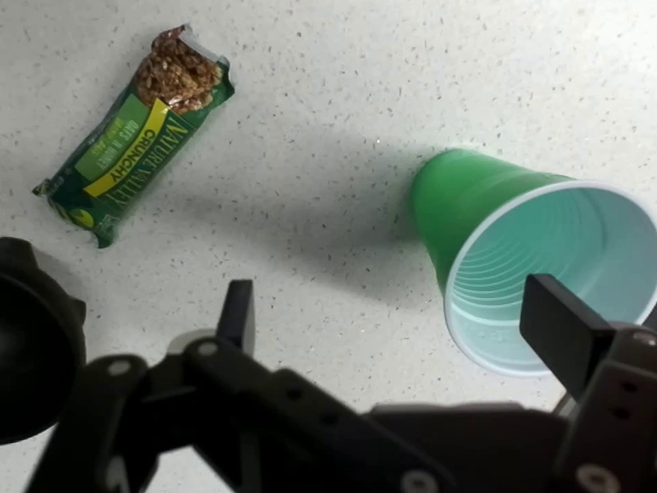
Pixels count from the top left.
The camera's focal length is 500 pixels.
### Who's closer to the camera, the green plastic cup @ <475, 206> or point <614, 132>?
green plastic cup @ <475, 206>

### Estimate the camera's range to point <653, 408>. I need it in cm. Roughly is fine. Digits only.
9

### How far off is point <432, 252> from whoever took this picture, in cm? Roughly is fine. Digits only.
25

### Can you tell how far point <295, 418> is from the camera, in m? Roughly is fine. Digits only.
0.09

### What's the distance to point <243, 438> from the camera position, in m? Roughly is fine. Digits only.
0.10

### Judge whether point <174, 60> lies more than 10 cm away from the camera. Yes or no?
Yes.

